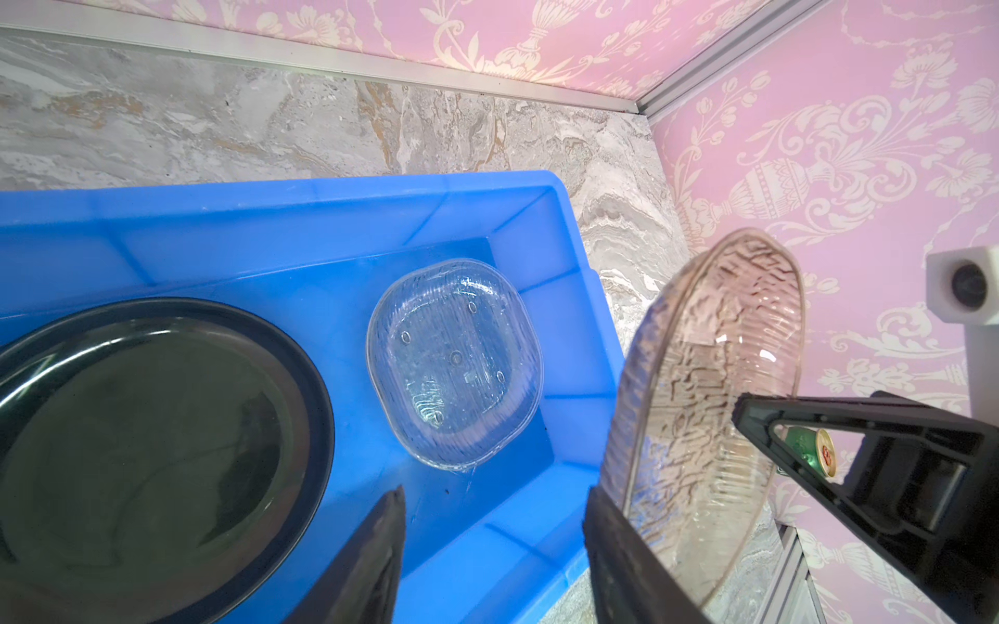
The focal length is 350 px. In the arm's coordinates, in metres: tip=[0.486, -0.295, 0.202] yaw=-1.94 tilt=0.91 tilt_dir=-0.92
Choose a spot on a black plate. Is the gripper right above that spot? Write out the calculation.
Black plate: pixel (151, 432)
Spot straight below the gripper: (343, 450)
Gap right in the image: about -0.095 m
Gap up in the image: about 0.015 m
Image right, in the arm's axes = (cos(yaw), sin(yaw)) = (cos(-1.94), sin(-1.94)) = (-0.361, -0.933)
Image up, in the arm's axes = (-sin(yaw), cos(yaw)) = (0.933, -0.361)
Move = gap right * image right + gap up * image up = -0.095 * (-0.361, -0.933) + 0.015 * (0.933, -0.361) = (0.048, 0.083) m
New position = tip + move = (0.486, -0.295) + (0.048, 0.083) = (0.534, -0.212) m
Length of the move = sqrt(0.048^2 + 0.083^2) = 0.096 m
Lined up (within 0.02 m)? 0.096 >= 0.02, so no
